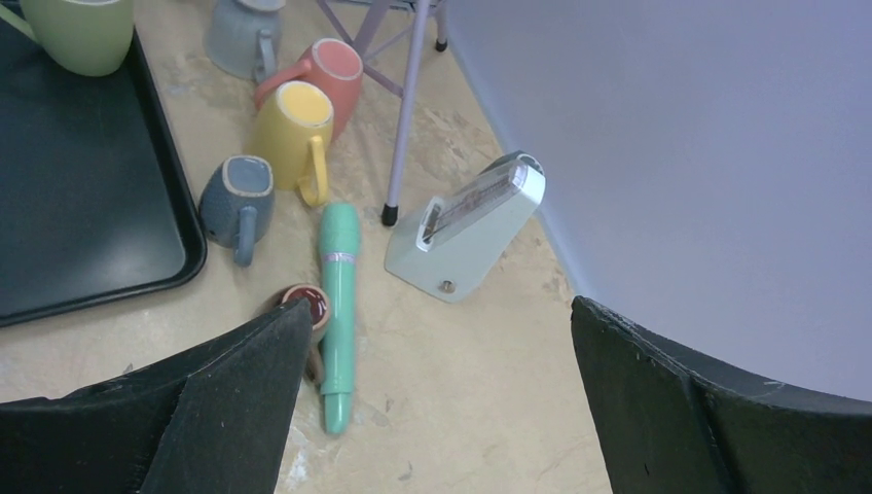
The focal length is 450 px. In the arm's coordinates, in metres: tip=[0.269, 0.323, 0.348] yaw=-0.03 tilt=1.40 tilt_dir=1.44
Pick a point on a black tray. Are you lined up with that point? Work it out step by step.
Black tray: pixel (101, 234)
Going straight down, the gripper lands at: (250, 456)
Gap right in the image ~ -0.167 m
Gap up in the image ~ 0.168 m
Image right, in the arm's axes = (cos(yaw), sin(yaw)) = (cos(-0.03), sin(-0.03)) = (1.000, -0.030)
Image up, in the arm's axes = (-sin(yaw), cos(yaw)) = (0.030, 1.000)
Move = gap right * image right + gap up * image up = -0.167 * (1.000, -0.030) + 0.168 * (0.030, 1.000) = (-0.162, 0.173) m
Goal = tip + move = (0.269, 0.323) + (-0.162, 0.173) = (0.107, 0.496) m
Length of the move = sqrt((-0.162)**2 + 0.173**2) = 0.237 m
Lined up (within 0.02 m)? 0.237 >= 0.02, so no
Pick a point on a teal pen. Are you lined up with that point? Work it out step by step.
Teal pen: pixel (340, 225)
Going straight down, the gripper lands at: (250, 456)
Gap right in the image ~ 0.033 m
Gap up in the image ~ 0.220 m
Image right, in the arm's axes = (cos(yaw), sin(yaw)) = (cos(-0.03), sin(-0.03)) = (1.000, -0.030)
Image up, in the arm's axes = (-sin(yaw), cos(yaw)) = (0.030, 1.000)
Move = gap right * image right + gap up * image up = 0.033 * (1.000, -0.030) + 0.220 * (0.030, 1.000) = (0.040, 0.219) m
Goal = tip + move = (0.269, 0.323) + (0.040, 0.219) = (0.309, 0.542) m
Length of the move = sqrt(0.040**2 + 0.219**2) = 0.223 m
Lined up (within 0.02 m)? 0.223 >= 0.02, so no
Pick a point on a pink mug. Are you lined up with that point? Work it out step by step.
Pink mug: pixel (328, 66)
Going straight down, the gripper lands at: (250, 456)
Gap right in the image ~ -0.024 m (measured parallel to the ground, though from here the point appears right of the landing spot)
Gap up in the image ~ 0.362 m
Image right, in the arm's axes = (cos(yaw), sin(yaw)) = (cos(-0.03), sin(-0.03)) = (1.000, -0.030)
Image up, in the arm's axes = (-sin(yaw), cos(yaw)) = (0.030, 1.000)
Move = gap right * image right + gap up * image up = -0.024 * (1.000, -0.030) + 0.362 * (0.030, 1.000) = (-0.013, 0.363) m
Goal = tip + move = (0.269, 0.323) + (-0.013, 0.363) = (0.256, 0.686) m
Length of the move = sqrt((-0.013)**2 + 0.363**2) = 0.363 m
Lined up (within 0.02 m)? 0.363 >= 0.02, so no
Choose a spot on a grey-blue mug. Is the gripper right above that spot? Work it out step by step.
Grey-blue mug: pixel (238, 200)
Going straight down, the gripper lands at: (250, 456)
Gap right in the image ~ -0.069 m
Gap up in the image ~ 0.189 m
Image right, in the arm's axes = (cos(yaw), sin(yaw)) = (cos(-0.03), sin(-0.03)) = (1.000, -0.030)
Image up, in the arm's axes = (-sin(yaw), cos(yaw)) = (0.030, 1.000)
Move = gap right * image right + gap up * image up = -0.069 * (1.000, -0.030) + 0.189 * (0.030, 1.000) = (-0.063, 0.191) m
Goal = tip + move = (0.269, 0.323) + (-0.063, 0.191) = (0.206, 0.514) m
Length of the move = sqrt((-0.063)**2 + 0.191**2) = 0.201 m
Lined up (within 0.02 m)? 0.201 >= 0.02, so no
